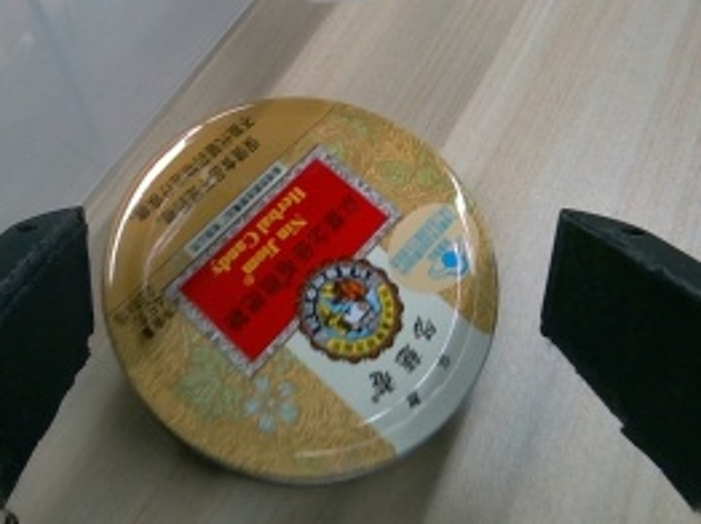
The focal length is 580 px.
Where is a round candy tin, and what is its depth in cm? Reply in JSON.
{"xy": [301, 282], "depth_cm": 10.3}
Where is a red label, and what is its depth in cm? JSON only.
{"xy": [319, 220], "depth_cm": 10.7}
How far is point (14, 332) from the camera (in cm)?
6.9
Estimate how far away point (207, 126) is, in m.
0.115
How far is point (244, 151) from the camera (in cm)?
11.3
